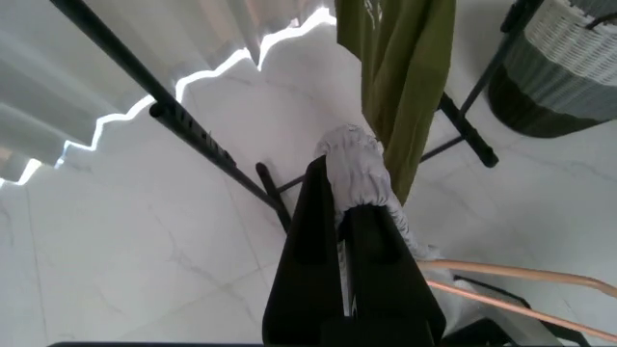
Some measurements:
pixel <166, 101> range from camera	17 inches
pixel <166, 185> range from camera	49 inches
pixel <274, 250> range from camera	43 inches
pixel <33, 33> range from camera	36 inches
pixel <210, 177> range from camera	48 inches
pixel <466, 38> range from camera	50 inches
